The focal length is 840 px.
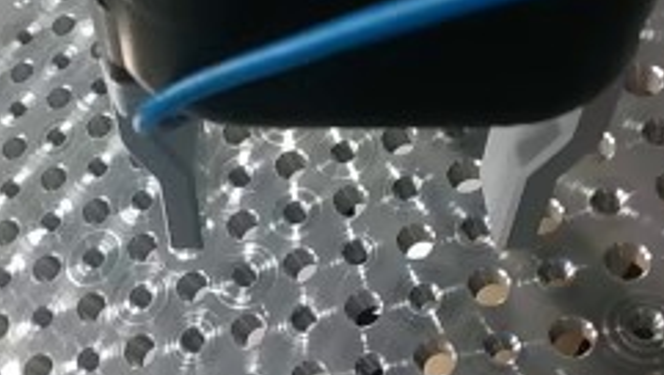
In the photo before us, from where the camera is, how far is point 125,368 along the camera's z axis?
0.20 metres

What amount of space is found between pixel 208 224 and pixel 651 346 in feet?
0.35

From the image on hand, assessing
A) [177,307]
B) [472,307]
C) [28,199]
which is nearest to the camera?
[472,307]

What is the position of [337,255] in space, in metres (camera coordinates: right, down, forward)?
(0.001, 0.016, 0.200)

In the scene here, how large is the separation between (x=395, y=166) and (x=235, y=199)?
42 mm

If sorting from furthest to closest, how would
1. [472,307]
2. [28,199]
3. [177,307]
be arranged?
1. [28,199]
2. [177,307]
3. [472,307]

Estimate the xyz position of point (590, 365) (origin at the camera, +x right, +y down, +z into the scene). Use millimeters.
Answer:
(52, 36, 172)

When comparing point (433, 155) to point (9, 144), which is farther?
point (9, 144)

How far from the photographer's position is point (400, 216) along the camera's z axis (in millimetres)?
199

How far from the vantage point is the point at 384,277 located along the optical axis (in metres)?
0.19

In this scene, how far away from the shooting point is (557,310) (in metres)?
0.18

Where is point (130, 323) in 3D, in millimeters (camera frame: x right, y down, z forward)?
(-51, 34, 208)

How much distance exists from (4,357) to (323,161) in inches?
3.85

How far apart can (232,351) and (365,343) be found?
0.03 m

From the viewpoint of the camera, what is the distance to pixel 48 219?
23.1cm

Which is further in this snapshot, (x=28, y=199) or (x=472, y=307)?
(x=28, y=199)

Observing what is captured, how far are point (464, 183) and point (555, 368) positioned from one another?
0.159 feet

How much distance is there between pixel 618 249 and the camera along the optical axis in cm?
18.3

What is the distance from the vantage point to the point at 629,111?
19.4 cm

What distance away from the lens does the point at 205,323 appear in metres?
0.20

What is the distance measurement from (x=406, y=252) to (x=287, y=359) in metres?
0.04

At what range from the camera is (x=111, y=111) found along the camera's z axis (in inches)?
9.49
